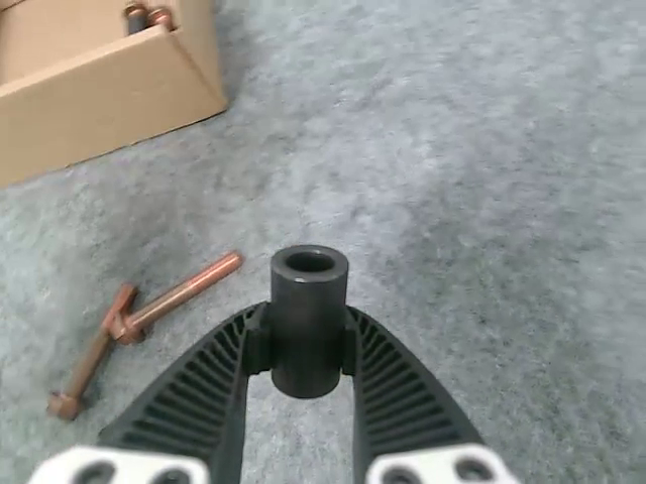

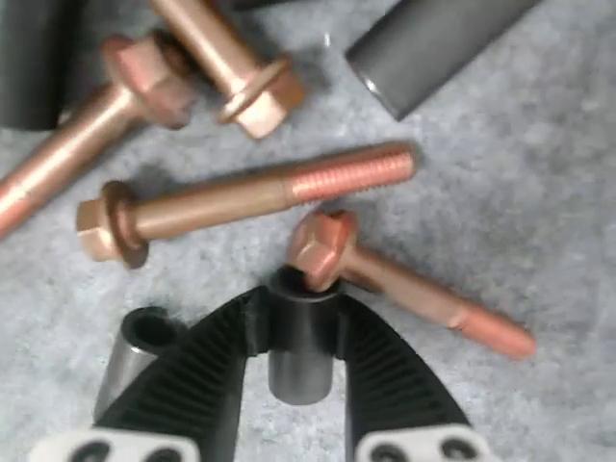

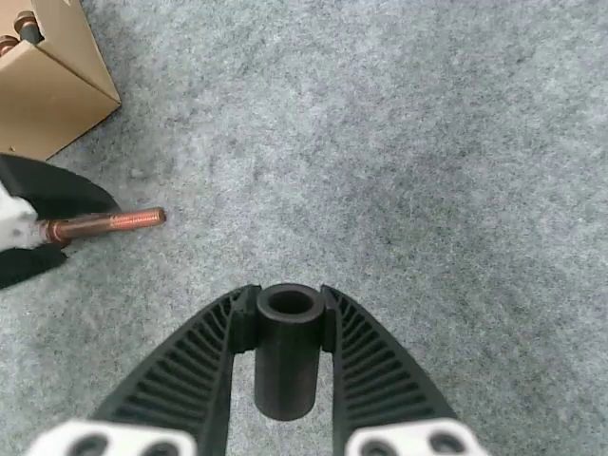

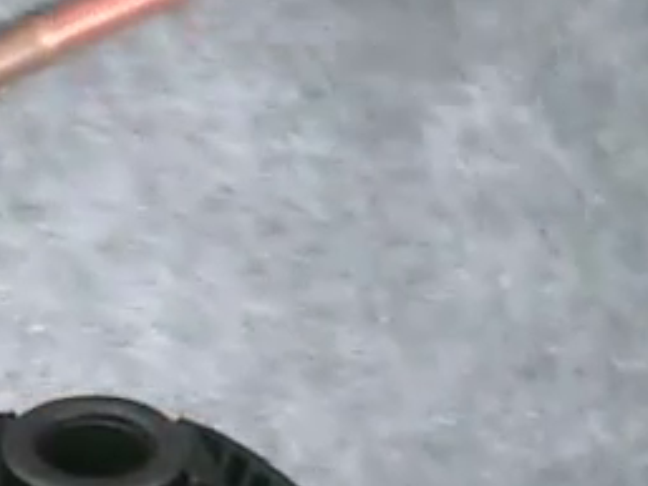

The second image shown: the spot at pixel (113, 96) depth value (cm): 10.5
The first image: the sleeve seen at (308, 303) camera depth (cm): 11.1
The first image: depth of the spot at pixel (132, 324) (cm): 23.5
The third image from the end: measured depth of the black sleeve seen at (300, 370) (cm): 11.9
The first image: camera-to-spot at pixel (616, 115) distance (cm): 22.3
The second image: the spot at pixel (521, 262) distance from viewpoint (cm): 12.3
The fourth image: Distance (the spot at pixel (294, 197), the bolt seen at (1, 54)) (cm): 6.4
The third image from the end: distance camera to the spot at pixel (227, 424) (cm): 9.0
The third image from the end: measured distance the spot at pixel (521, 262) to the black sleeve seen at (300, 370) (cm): 6.8
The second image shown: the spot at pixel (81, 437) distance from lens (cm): 7.2
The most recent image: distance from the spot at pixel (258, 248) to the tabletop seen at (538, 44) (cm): 6.5
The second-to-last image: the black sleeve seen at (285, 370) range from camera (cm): 12.4
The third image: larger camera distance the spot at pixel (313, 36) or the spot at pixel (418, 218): spot at pixel (313, 36)
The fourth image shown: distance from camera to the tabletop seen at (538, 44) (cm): 22.6
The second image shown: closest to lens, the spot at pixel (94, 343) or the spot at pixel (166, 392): spot at pixel (166, 392)
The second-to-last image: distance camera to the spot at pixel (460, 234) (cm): 20.4
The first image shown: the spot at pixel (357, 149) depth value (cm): 25.2
